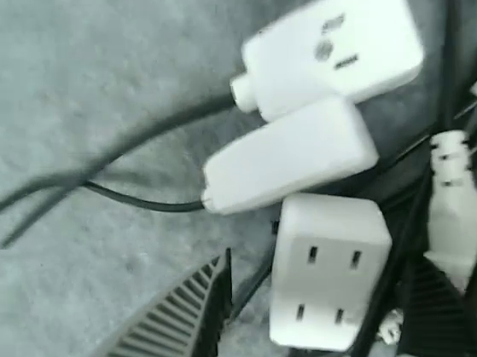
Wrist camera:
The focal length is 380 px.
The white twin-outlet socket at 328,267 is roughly 3.3 centimetres across.
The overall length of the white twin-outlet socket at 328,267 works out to 5.2 centimetres.
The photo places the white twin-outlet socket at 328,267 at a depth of 11.6 centimetres.
